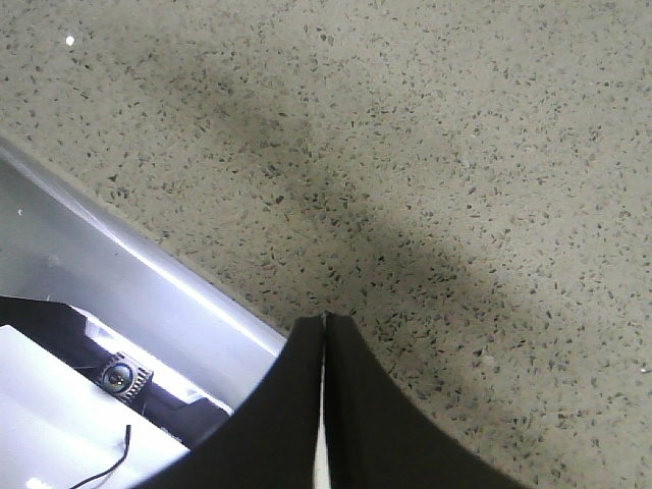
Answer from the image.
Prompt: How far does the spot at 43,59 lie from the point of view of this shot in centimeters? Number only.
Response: 21.2

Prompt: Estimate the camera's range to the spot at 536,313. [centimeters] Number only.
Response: 19.9

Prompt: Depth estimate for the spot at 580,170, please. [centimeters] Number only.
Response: 22.1

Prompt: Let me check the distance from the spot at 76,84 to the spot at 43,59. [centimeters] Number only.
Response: 1.8

